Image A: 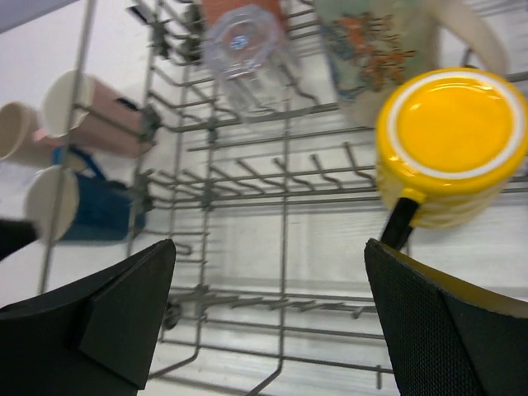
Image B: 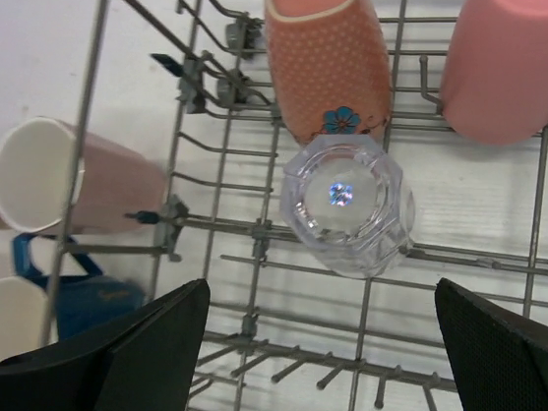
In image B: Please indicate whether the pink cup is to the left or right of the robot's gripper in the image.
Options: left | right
right
